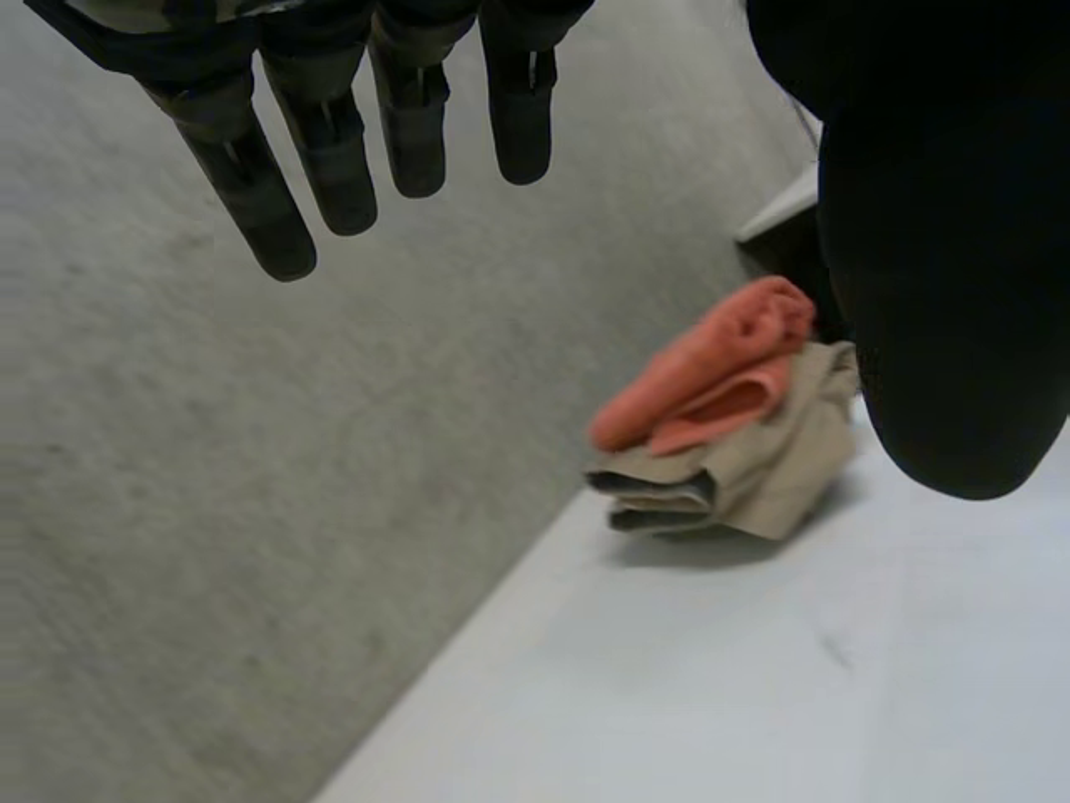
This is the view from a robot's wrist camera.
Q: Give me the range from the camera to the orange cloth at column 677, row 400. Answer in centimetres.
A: Seen from the camera, the orange cloth at column 677, row 400 lies at a depth of 62.0 centimetres.
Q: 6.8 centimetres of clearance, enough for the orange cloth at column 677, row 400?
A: no
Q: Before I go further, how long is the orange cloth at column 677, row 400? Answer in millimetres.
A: Judging from the image, the orange cloth at column 677, row 400 is about 217 millimetres long.
